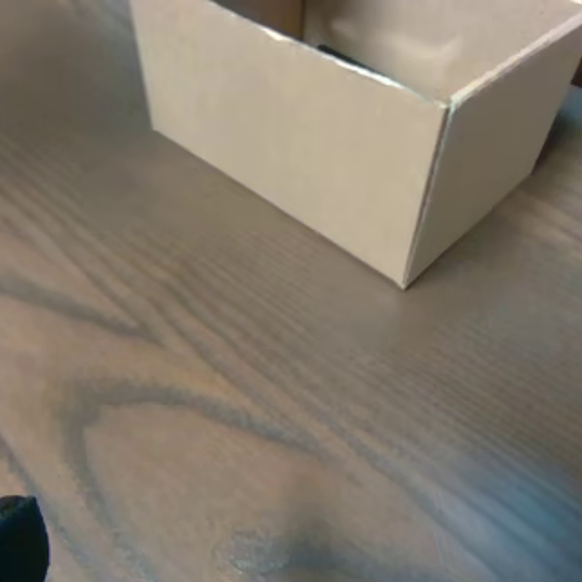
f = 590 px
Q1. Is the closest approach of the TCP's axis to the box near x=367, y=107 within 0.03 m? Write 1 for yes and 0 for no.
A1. 0

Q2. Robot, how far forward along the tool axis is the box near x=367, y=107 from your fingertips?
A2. 7.0 in

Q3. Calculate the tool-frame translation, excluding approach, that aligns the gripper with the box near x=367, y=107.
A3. right: 0.8 in, up: 2.1 in

